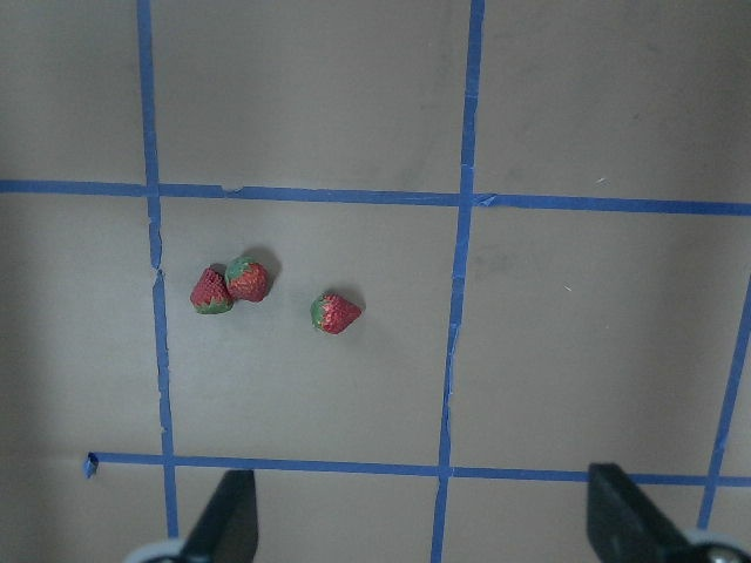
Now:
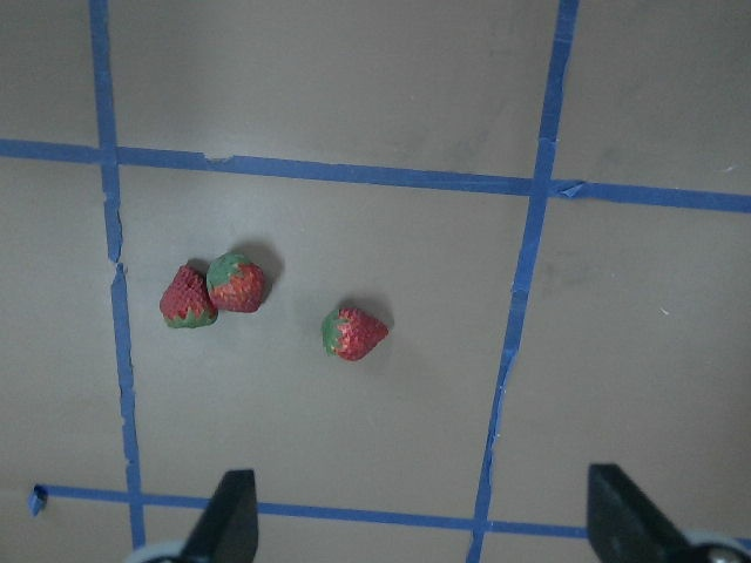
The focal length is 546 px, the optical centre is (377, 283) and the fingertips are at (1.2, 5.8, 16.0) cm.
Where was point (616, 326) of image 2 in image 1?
[533, 301]
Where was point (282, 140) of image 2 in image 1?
[277, 174]
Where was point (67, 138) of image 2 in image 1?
[123, 179]
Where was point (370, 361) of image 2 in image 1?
[348, 336]
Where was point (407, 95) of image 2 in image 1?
[365, 139]
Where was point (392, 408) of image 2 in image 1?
[367, 374]
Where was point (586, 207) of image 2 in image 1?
[500, 212]
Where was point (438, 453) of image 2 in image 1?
[406, 410]
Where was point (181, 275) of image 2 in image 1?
[206, 274]
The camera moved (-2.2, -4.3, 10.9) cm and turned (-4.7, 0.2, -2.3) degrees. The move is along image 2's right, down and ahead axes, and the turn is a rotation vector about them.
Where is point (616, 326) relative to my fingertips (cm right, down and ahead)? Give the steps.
Same point in image 1: (533, 301)
Lens distortion: small
With the camera's turn undone = (533, 301) rotated by (4.7, -0.2, 2.3) degrees = (531, 262)
Shift in x = 531 - 616 = -85 px
Pixels from centre = 531 - 377 = 154 px
Depth = (focal length × move right - pixels from centre × move ahead) / shift = (546 × (-2.2) - 154 × 10.9) / (-85) = (-1201.2 - 1678.6) / (-85) = -2879.8 / (-85) = 33.9 cm
Right of the camera = (x - centre x) × depth / focal length = (616 - 377) × 33.9 / 546 = 14.8 cm
Down from the camera = (y - centre y) × depth / focal length = (326 - 283) × 33.9 / 546 = 2.7 cm
Offset = (right, down, depth) - fingertips = (14.8, 2.7, 33.9) - (1.2, 5.8, 16.0) = (13.6, -3.1, 17.9) cm
Is that point where the fingertips would close? no
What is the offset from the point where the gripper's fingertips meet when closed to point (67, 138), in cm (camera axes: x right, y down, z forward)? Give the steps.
Same point in image 1: (123, 179)
Lens distortion: small
With the camera's turn undone = (123, 179) rotated by (4.7, -0.2, 2.3) degrees = (121, 121)
Shift in x = 121 - 67 = 54 px
Pixels from centre = 121 - 377 = -256 px
Depth = (focal length × move right - pixels from centre × move ahead) / shift = (546 × (-2.2) - (-256) × 10.9) / 54 = (-1201.2 - (-2790.4)) / 54 = 1589.2 / 54 = 29.4 cm
Right of the camera = (x - centre x) × depth / focal length = (67 - 377) × 29.4 / 546 = -16.7 cm
Down from the camera = (y - centre y) × depth / focal length = (138 - 283) × 29.4 / 546 = -7.8 cm
Offset = (right, down, depth) - fingertips = (-16.7, -7.8, 29.4) - (1.2, 5.8, 16.0) = (-17.9, -13.6, 13.4) cm
Is that point where the fingertips would close? no
